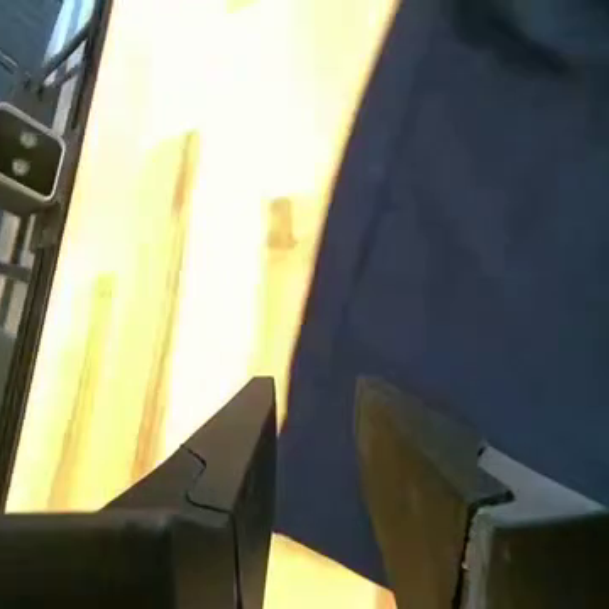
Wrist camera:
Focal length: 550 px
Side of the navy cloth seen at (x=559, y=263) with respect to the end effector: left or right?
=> The side of the gripper that the navy cloth seen at (x=559, y=263) is on is the right.
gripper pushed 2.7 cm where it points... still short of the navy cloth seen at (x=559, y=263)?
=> yep
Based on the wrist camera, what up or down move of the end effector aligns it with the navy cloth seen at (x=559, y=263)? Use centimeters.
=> In the tool frame, the navy cloth seen at (x=559, y=263)'s up/down displacement from the approach line is 1.2 cm up.
